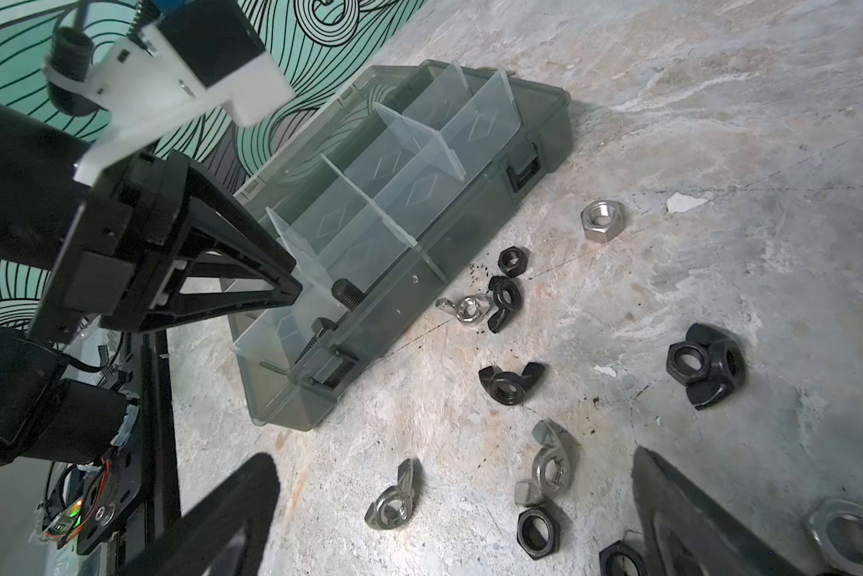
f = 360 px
**Question:** The silver nut located at (601, 215) - right of the hand or not? (yes/no)
**Answer:** yes

**Question:** How far does the arm still need to advance before the fingertips are even with the silver nut located at (601, 215) (m)?
**Answer:** 0.169

